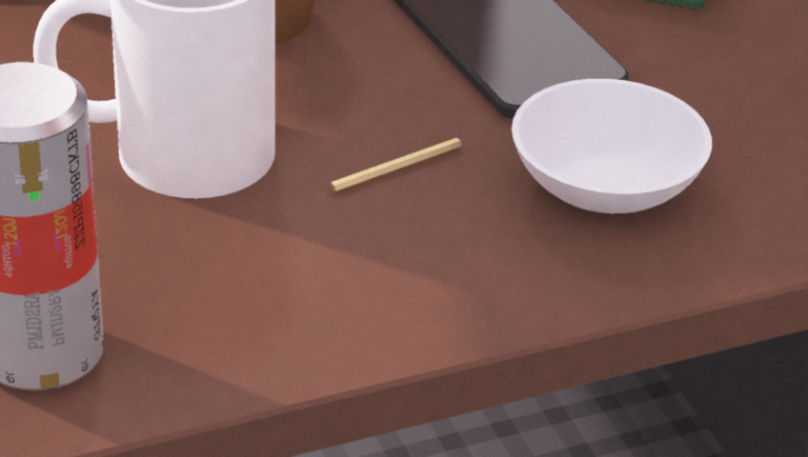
**How far is the point at column 609, row 142 from where the picture was taken? Roughly is fine.**
Around 103 centimeters.

**Give the depth of the bowl at column 611, row 144 relative to the camera. Roughly is fine.**
Around 103 centimeters.

**For the mug at column 185, row 89 and the point at column 750, row 49, which is farther from the camera?**
The point at column 750, row 49.

**Could you estimate how far the point at column 750, row 217 is from the camera? Roughly is fine.**
Around 99 centimeters.

**What's the range from the camera to the point at column 601, row 21? Roughly is fine.**
Around 113 centimeters.

